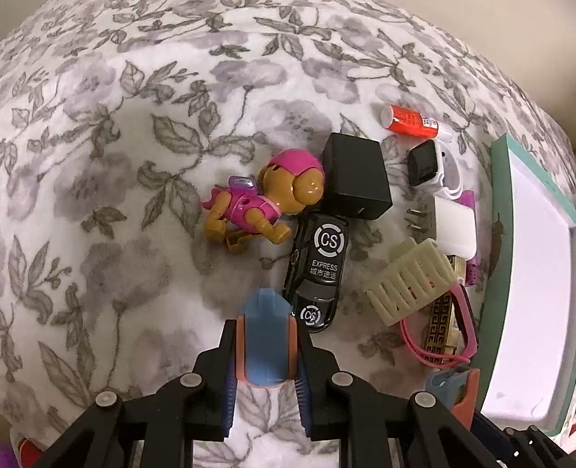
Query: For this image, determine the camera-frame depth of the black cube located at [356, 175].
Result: 0.167 m
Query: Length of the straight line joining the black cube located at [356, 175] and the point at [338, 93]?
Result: 0.108 m
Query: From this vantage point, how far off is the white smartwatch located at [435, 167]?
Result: 0.181 m
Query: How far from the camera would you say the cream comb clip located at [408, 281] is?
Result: 0.141 m
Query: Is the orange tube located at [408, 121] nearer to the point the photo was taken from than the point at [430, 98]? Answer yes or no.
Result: yes
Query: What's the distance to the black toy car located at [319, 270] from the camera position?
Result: 0.149 m
